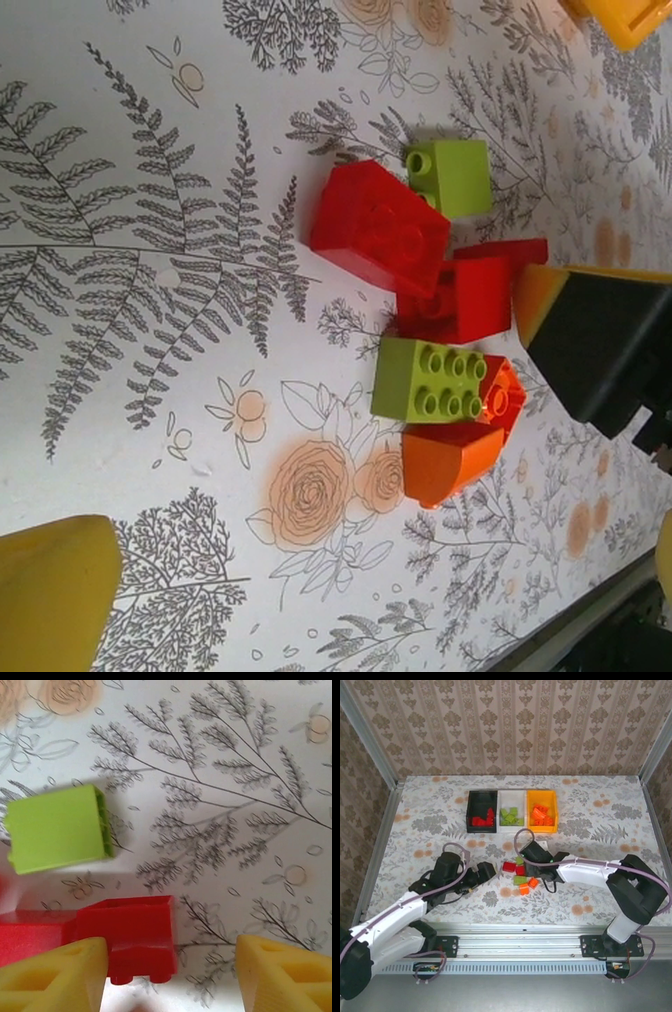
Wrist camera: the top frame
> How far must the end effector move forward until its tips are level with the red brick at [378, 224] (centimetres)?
approx. 10.9 cm
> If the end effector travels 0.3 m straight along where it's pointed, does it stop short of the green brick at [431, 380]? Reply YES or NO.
NO
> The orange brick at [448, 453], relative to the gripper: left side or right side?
right
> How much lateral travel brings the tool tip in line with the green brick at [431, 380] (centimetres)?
right by 1.9 cm
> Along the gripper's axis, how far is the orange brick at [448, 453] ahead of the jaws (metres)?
approx. 0.106 m
